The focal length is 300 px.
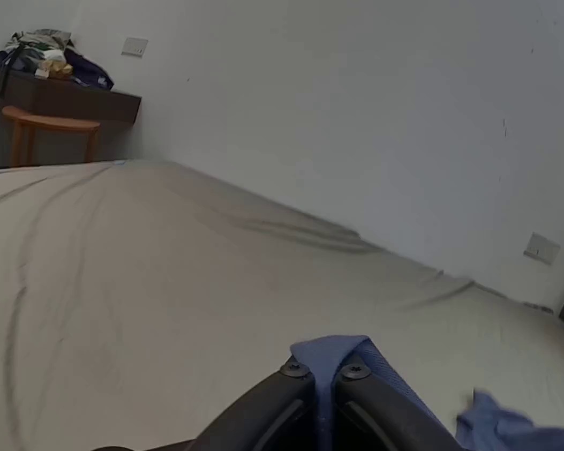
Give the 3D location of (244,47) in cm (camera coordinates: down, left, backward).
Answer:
(-78.2, 19.0, -120.5)

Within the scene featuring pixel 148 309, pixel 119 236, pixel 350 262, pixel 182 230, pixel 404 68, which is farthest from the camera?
pixel 404 68

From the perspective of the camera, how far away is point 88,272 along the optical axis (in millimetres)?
447

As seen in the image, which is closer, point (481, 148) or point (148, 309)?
point (148, 309)

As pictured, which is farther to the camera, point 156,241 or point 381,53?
point 381,53

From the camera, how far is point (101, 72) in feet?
3.745

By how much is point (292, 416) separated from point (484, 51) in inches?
55.03

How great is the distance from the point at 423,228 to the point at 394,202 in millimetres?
165

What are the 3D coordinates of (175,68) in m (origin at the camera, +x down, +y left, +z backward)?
(-0.752, 0.541, -1.319)

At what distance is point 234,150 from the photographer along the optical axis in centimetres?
131.4

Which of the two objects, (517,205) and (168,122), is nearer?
(517,205)

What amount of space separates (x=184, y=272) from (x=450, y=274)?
1083 millimetres

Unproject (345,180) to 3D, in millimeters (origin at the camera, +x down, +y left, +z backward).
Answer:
(-183, -255, -1202)

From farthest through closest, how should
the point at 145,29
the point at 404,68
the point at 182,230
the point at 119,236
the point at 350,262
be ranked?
the point at 145,29 → the point at 404,68 → the point at 350,262 → the point at 182,230 → the point at 119,236

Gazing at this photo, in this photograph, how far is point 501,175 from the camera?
3.303ft

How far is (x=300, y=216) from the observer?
1.209 m

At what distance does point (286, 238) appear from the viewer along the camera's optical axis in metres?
0.916

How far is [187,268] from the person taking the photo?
580 millimetres

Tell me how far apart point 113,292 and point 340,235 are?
2.759ft

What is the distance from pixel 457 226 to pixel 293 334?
3.113 feet

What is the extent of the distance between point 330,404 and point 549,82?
58.97 inches

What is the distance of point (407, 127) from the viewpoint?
3.563 ft

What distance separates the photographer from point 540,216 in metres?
0.981
